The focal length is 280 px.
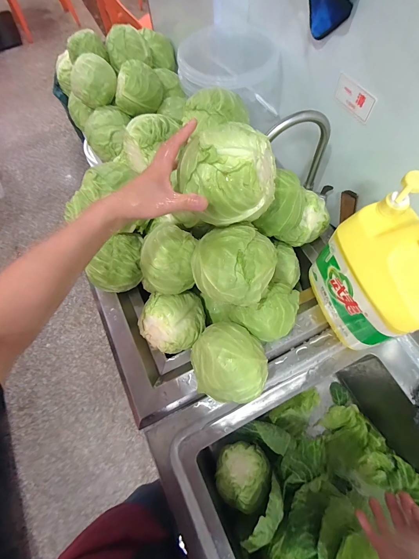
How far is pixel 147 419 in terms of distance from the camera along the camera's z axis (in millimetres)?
545

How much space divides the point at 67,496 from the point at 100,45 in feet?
5.354

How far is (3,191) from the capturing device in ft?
6.009

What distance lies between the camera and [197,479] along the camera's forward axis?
20.00 inches

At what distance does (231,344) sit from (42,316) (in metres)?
0.268

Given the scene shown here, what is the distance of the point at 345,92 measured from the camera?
51.9 centimetres

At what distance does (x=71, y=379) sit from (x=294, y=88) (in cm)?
143.5

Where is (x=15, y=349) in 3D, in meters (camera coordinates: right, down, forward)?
(-0.213, 0.077, 0.311)

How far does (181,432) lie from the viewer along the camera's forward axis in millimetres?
532

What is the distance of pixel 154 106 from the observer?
827 millimetres

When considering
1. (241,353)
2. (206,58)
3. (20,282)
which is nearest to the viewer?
(20,282)

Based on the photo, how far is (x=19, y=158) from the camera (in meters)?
1.944

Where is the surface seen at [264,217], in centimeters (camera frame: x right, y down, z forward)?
(9.6, -10.7, 49.2)

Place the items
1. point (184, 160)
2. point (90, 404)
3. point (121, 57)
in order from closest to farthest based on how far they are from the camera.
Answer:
point (184, 160) → point (121, 57) → point (90, 404)

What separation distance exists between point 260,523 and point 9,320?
22.38 inches

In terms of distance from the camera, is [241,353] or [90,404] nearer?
[241,353]

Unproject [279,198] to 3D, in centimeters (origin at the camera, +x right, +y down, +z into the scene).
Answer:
(11.9, -13.8, 48.1)

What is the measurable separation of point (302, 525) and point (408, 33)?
2.891 feet

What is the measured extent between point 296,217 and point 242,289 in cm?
18.2

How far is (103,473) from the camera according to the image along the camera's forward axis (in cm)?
119.9

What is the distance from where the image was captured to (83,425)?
1265 millimetres

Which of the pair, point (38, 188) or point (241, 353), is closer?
point (241, 353)

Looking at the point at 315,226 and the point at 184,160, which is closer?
the point at 184,160
